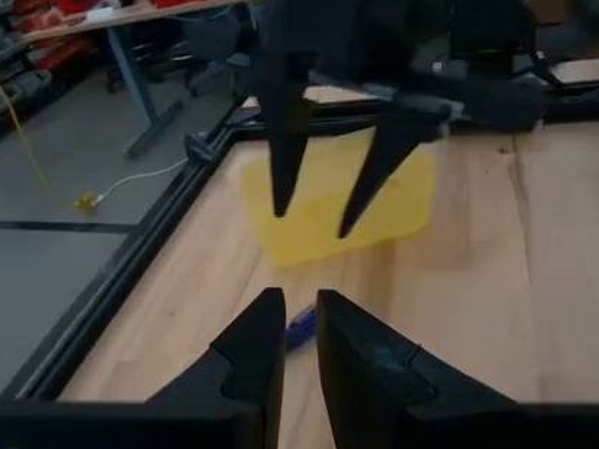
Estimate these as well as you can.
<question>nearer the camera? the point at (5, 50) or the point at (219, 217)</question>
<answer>the point at (219, 217)</answer>
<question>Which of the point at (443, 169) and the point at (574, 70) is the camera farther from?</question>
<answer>the point at (574, 70)</answer>
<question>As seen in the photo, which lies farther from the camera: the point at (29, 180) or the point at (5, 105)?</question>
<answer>the point at (5, 105)</answer>
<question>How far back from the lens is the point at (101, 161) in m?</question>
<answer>2.8 metres</answer>
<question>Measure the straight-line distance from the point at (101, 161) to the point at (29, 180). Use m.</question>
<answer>0.5 metres</answer>
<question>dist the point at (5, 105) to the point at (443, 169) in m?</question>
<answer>3.9 metres</answer>
